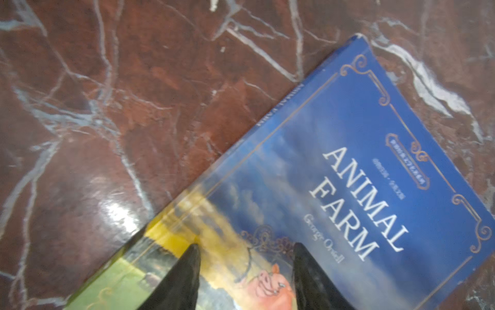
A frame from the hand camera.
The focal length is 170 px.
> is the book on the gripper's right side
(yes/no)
Yes
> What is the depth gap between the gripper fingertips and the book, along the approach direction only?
~23 mm
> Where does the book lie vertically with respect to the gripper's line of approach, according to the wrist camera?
Up: 29 mm
